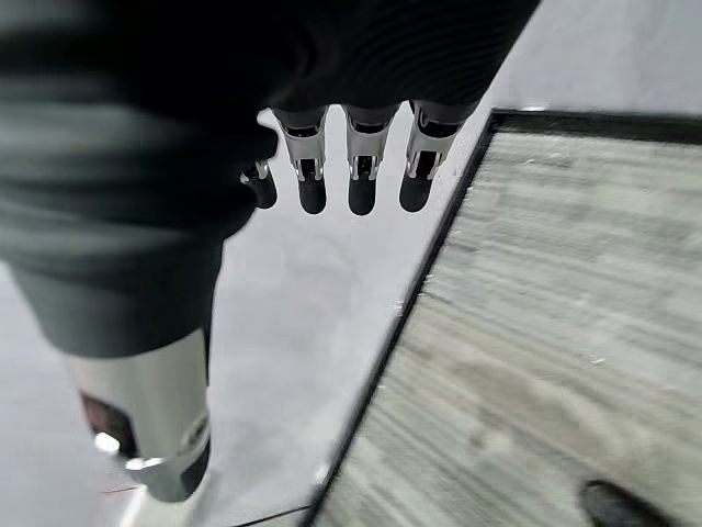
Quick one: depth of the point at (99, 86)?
~0.049 m
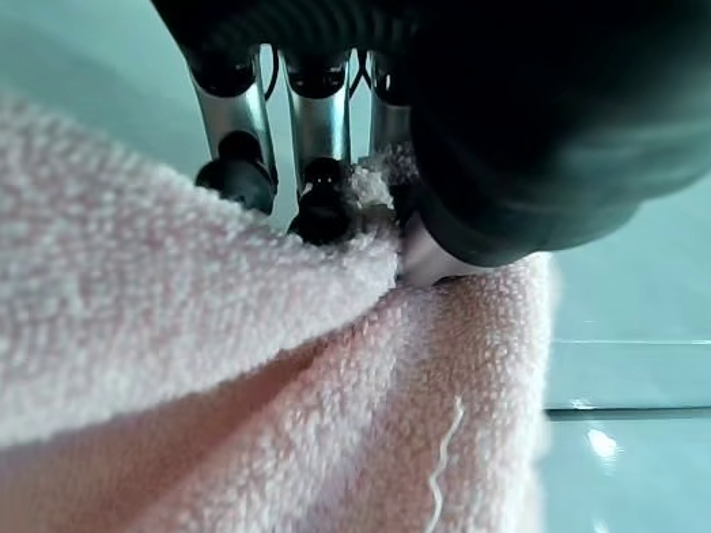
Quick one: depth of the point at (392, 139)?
~0.121 m
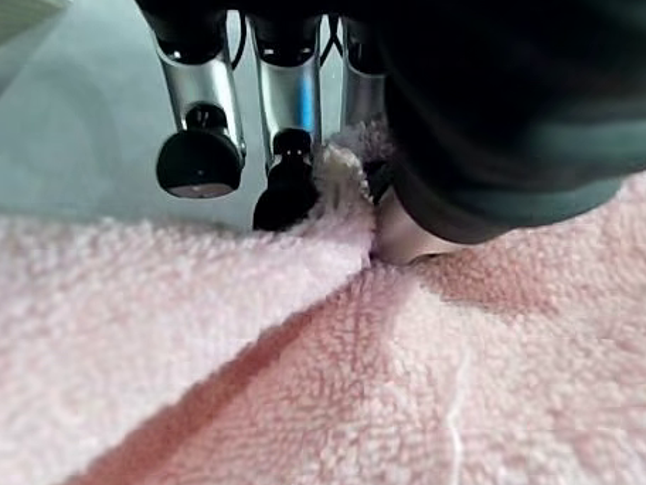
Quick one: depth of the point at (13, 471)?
~0.088 m
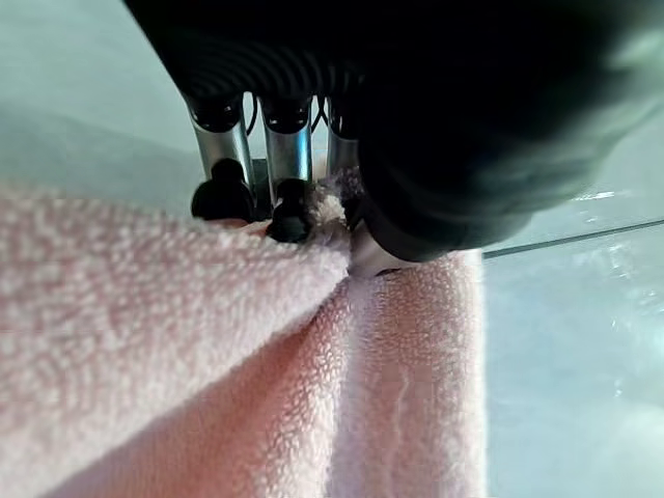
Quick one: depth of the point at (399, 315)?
~0.110 m
